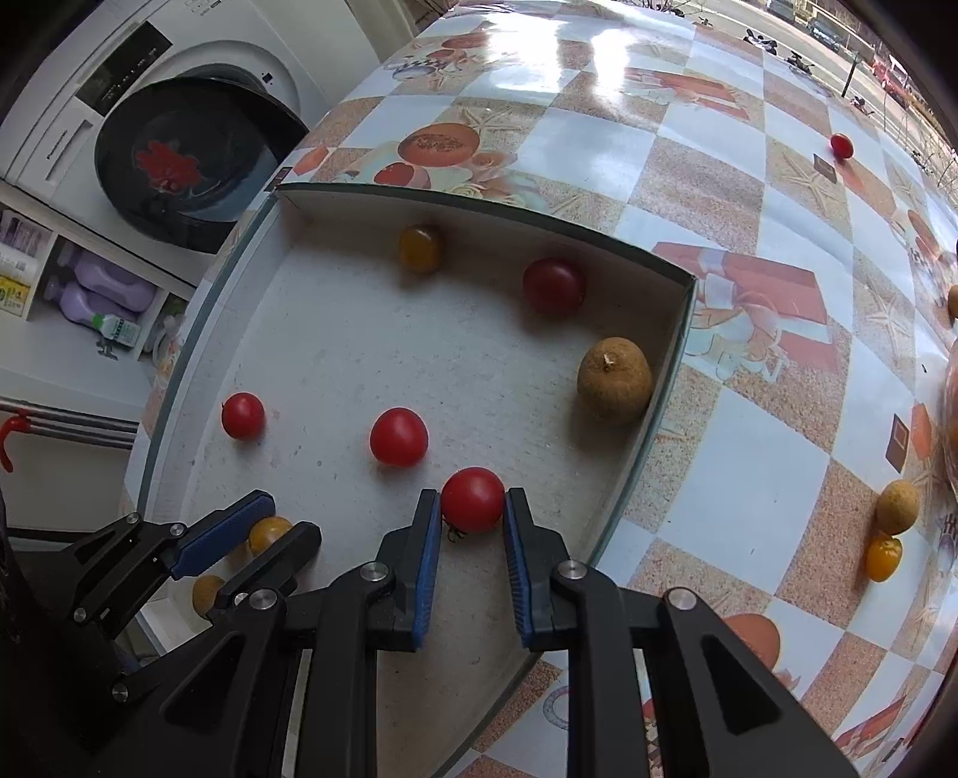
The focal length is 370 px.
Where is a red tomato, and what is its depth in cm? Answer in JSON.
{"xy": [397, 438], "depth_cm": 12.5}
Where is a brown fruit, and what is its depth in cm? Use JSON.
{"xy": [614, 382], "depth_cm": 10.5}
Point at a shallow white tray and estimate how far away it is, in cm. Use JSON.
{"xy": [311, 319], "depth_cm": 16.9}
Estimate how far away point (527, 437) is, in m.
0.13
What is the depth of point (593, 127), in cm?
15.3
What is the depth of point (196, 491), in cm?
17.4
